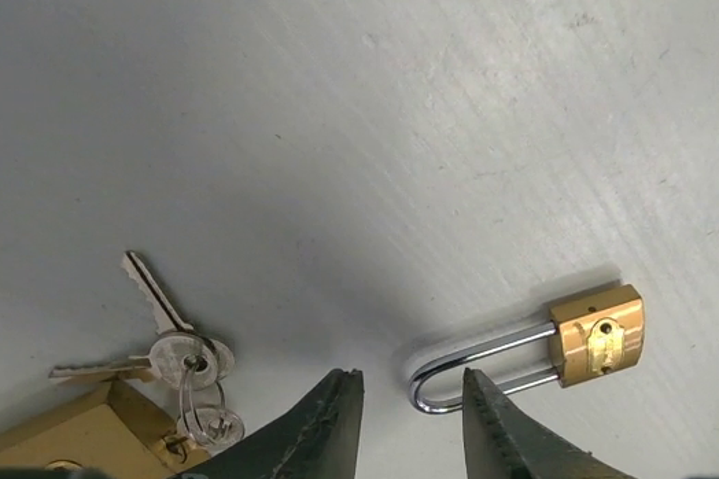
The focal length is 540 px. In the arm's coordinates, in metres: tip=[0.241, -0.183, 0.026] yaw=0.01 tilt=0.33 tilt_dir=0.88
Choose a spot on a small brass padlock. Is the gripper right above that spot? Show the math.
Small brass padlock: pixel (593, 331)
Where the gripper would land: (400, 348)
Offset right in the image ≈ 0.057 m
Offset up in the image ≈ 0.004 m
Image right, in the arm's axes = (cos(yaw), sin(yaw)) = (cos(0.01), sin(0.01)) = (1.000, 0.010)
Image up, in the arm's axes = (-sin(yaw), cos(yaw)) = (-0.010, 1.000)
Move = offset right × image right + offset up × image up = 0.057 × (1.000, 0.010) + 0.004 × (-0.010, 1.000) = (0.057, 0.005) m
New position = tip + move = (0.241, -0.183) + (0.057, 0.005) = (0.298, -0.178) m
Distance to move = √(0.057² + 0.005²) = 0.057 m
Lined up (within 0.02 m)? 0.057 ≥ 0.02, so no
